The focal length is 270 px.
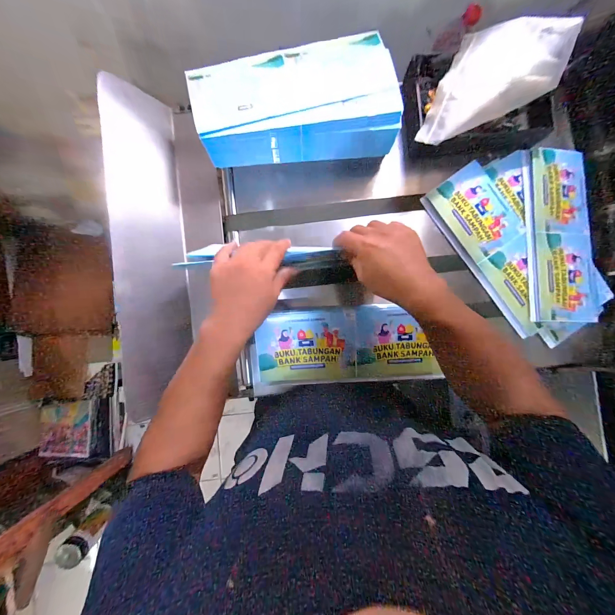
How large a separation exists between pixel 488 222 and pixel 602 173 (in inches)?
9.93

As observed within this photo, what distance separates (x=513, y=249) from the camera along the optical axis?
1.534 ft

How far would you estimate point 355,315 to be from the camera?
0.410 meters

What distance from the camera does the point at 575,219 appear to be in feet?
1.540

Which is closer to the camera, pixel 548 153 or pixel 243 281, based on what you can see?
pixel 243 281

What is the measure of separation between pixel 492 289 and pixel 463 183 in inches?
7.59

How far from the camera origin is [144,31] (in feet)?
1.762

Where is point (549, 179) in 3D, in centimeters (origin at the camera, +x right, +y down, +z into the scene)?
(42.6, -22.5, 47.2)

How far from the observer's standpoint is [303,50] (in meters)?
0.418

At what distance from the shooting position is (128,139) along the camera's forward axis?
0.428 m

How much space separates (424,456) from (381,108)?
45.7cm

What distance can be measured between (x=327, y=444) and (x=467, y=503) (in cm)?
12.4

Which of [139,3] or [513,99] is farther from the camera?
[139,3]

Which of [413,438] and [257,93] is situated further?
[257,93]

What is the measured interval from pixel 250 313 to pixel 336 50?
431mm

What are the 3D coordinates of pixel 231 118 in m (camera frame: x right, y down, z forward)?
(-0.114, -0.284, 0.402)

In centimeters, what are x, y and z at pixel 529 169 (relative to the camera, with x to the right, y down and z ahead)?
(39.3, -24.4, 47.6)

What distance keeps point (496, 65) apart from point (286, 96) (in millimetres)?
310

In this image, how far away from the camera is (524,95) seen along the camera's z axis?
410mm

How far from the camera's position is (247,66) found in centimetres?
41.9

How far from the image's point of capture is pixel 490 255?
0.471 m

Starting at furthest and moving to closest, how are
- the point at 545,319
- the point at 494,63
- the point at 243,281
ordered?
1. the point at 545,319
2. the point at 494,63
3. the point at 243,281

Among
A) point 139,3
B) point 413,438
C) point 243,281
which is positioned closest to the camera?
point 413,438
